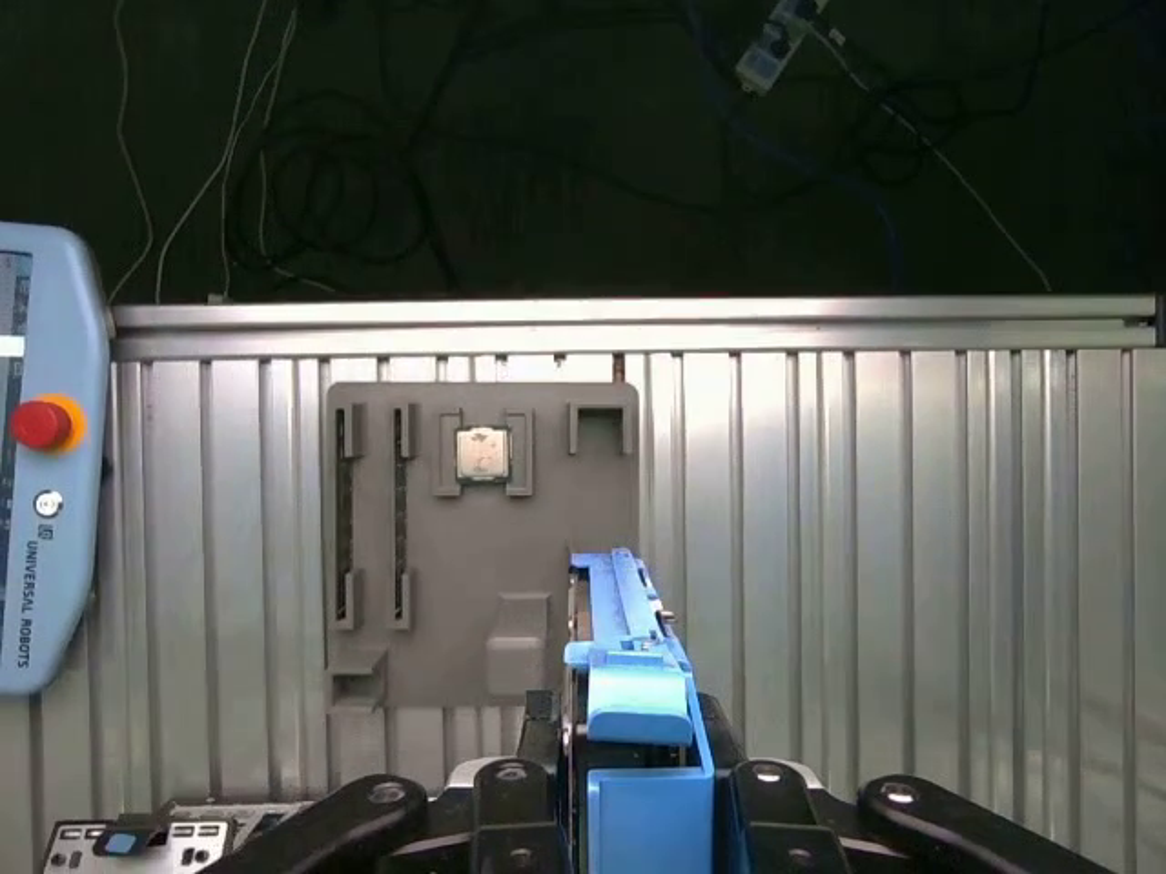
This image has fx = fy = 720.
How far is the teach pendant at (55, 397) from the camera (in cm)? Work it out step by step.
Physical size ≈ 28.1 cm
Edge pixels: (55, 228), (55, 674)
Size in the image = 674 - 228 = 446 px
Depth = focal length · physical size / size in the image = 720 · 28.1 / 446 = 45.4 cm
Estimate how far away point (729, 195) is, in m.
1.328
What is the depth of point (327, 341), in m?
0.484
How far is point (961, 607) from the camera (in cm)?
50.1
